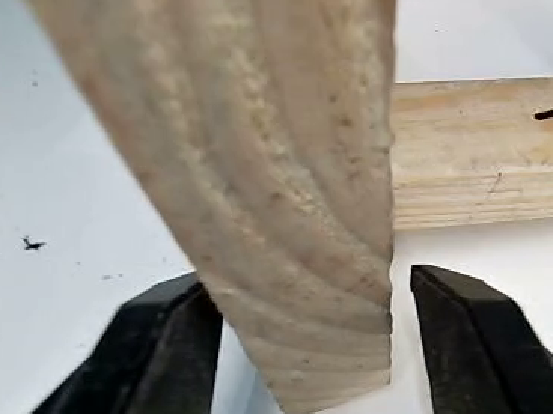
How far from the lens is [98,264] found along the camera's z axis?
137 mm

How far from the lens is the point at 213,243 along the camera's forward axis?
62 millimetres

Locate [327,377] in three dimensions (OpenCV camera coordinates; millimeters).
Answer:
(11, 36, 93)

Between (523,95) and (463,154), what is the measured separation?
33 mm

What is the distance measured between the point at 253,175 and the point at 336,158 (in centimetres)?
1.1

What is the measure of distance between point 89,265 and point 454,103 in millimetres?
114

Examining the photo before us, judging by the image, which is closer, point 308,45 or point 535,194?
point 308,45

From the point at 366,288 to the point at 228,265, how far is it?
2.4cm

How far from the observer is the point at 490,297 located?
7.4 cm

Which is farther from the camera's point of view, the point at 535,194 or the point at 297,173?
the point at 535,194

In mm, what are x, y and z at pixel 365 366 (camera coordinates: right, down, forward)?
(19, 34, 94)

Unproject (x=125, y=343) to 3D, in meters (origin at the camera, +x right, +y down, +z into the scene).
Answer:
(-0.021, 0.019, 0.065)

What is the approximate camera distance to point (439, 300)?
82 mm

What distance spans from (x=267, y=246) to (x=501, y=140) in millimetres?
80

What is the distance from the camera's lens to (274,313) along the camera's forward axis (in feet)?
0.241

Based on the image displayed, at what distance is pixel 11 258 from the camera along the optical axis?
141 millimetres

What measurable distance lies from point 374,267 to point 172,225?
3.2 cm

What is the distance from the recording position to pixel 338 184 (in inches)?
2.41

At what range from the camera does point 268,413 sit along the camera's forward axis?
0.102 metres

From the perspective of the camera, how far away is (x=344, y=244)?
0.067 m
